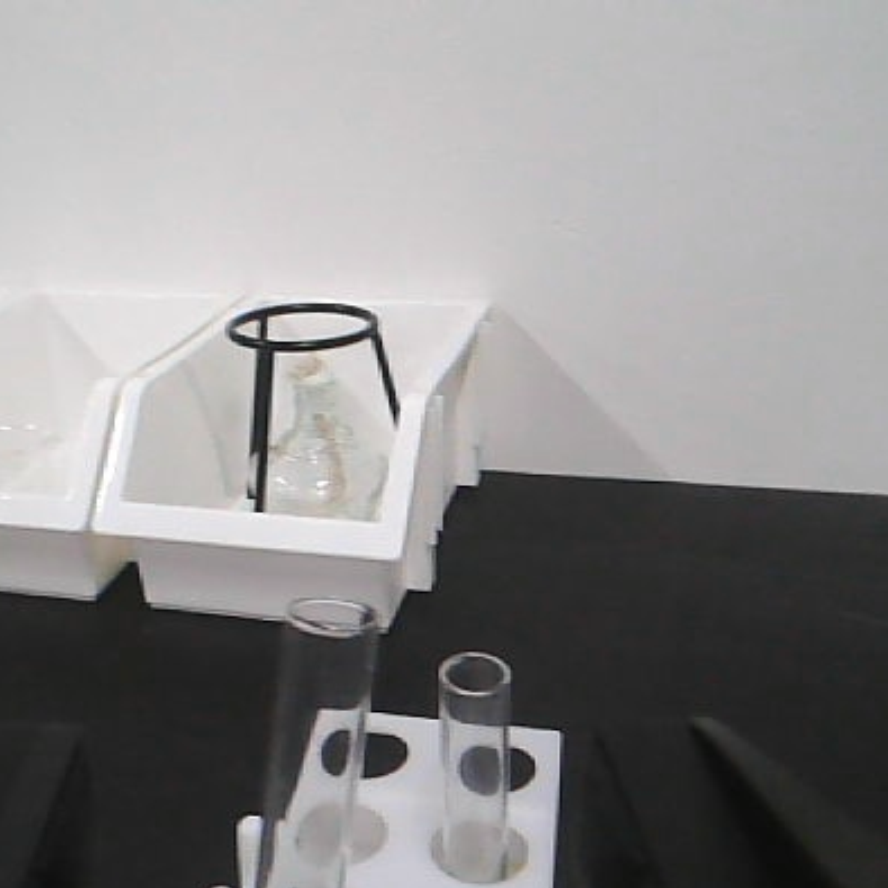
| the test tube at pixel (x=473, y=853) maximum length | 5.4 cm |
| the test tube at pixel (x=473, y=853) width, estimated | 1.5 cm |
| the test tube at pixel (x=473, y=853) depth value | 25.6 cm |
